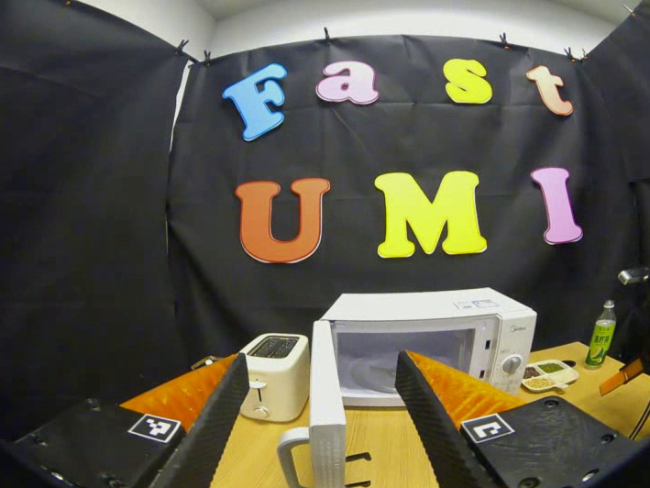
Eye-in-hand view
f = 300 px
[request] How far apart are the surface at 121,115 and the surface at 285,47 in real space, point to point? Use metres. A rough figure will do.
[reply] 0.76 metres
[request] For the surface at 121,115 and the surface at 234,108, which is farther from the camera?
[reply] The surface at 234,108
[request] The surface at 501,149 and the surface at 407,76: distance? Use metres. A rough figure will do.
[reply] 0.47 metres
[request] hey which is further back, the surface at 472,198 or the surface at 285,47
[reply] The surface at 285,47
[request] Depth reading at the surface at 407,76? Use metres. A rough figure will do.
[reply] 0.91 metres
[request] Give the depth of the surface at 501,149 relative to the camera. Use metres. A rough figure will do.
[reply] 0.83 metres
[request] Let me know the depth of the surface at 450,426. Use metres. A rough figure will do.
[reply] 0.07 metres
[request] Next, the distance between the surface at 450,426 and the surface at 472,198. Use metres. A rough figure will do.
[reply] 0.92 metres
